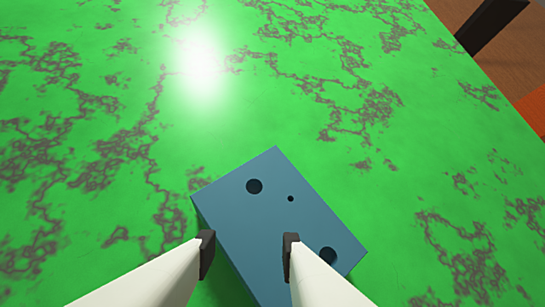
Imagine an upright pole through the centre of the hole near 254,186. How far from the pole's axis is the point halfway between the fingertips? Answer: About 48 millimetres.
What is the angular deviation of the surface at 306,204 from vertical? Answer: About 90 degrees.
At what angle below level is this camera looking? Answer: About 58 degrees.
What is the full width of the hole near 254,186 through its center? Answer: About 14 millimetres.
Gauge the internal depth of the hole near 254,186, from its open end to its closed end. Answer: About 11 millimetres.
